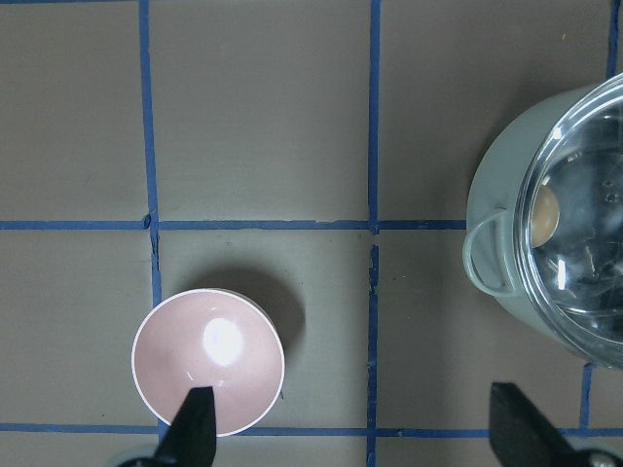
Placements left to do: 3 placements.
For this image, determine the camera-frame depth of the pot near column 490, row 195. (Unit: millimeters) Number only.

401

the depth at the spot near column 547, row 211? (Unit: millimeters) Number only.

409

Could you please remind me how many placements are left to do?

There are 3 placements left to do.

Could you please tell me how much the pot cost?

Sorry, I can't tell its price.

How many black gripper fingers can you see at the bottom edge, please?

There are two black gripper fingers in view.

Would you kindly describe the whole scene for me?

A grey-brown surface is marked with a grid of blue tape lines. A round pink dish sits at the lower left, and a pale pot with a clear lid is partly in view on the right. Dark gripper fingers reach in from the bottom edge.

